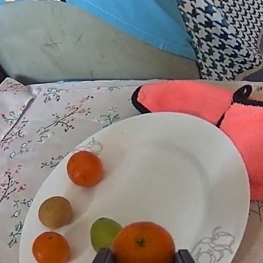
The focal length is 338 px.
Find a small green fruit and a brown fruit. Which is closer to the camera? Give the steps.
Small green fruit: pixel (104, 231), depth ≈ 24.4 cm
Brown fruit: pixel (55, 212), depth ≈ 28.2 cm
Comparison: 24.4 < 28.2
Closer: small green fruit
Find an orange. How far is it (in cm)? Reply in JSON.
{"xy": [143, 252], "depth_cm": 13.8}
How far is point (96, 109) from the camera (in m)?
0.405
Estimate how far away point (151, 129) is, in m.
0.310
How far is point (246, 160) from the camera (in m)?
0.241
